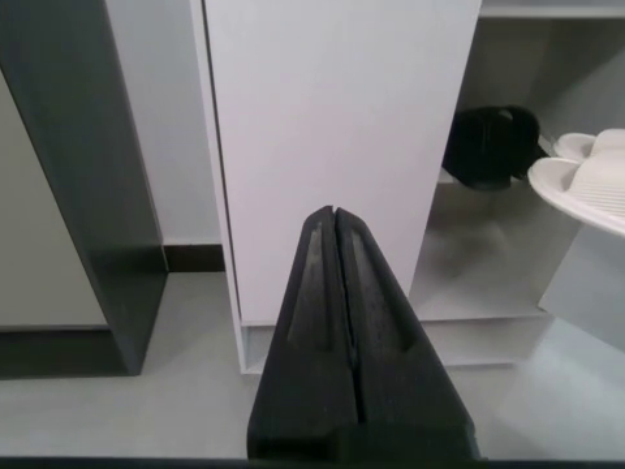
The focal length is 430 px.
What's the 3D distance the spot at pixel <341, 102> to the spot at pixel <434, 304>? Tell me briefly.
They're about 0.380 m apart.

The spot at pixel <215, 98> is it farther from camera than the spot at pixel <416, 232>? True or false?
False.

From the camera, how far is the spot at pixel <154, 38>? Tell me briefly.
About 0.607 m from the camera.

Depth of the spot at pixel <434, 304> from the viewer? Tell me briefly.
Its depth is about 0.668 m.

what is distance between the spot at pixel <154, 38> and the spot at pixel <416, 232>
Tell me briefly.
approx 0.460 m

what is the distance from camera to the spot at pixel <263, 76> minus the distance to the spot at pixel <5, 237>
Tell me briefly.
-0.097 m, approximately.

